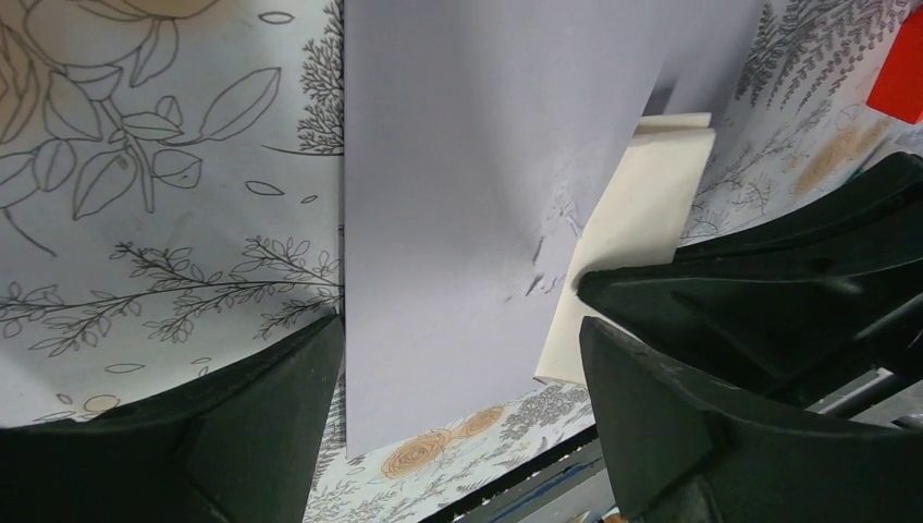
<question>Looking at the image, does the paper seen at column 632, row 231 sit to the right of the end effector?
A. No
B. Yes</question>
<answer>B</answer>
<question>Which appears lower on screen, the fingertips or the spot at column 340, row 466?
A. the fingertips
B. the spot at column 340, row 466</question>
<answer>B</answer>
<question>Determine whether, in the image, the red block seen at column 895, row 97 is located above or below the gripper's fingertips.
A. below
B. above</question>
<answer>B</answer>
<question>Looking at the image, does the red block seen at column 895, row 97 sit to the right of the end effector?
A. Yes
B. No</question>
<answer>A</answer>
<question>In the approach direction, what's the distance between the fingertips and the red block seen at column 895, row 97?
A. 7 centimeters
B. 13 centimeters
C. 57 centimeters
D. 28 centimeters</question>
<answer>B</answer>
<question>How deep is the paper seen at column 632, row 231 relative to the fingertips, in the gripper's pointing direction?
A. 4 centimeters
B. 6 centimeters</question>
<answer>A</answer>
